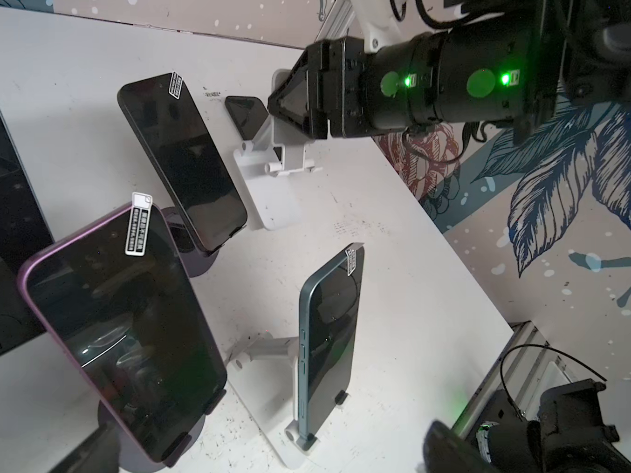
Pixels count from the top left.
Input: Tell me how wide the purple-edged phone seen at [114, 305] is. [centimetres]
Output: 7.0 centimetres.
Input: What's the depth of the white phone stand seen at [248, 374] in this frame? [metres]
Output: 0.315 metres.
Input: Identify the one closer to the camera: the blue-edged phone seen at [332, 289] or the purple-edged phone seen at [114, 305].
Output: The purple-edged phone.
